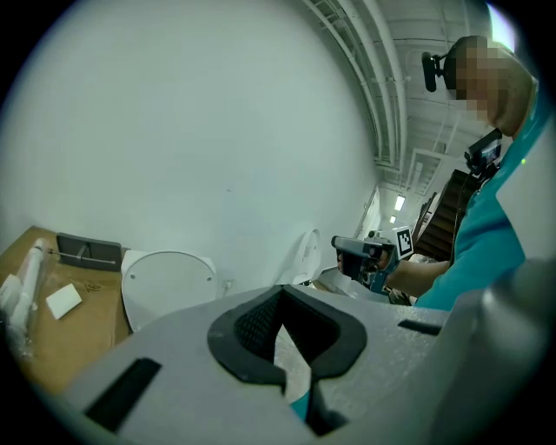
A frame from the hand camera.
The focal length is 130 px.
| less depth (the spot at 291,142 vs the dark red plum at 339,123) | Not in view |
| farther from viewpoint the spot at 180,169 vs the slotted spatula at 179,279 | Not visible |
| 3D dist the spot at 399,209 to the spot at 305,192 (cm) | 437.6 |
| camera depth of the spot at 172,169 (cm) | 43.4 |
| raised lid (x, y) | 167,284 |
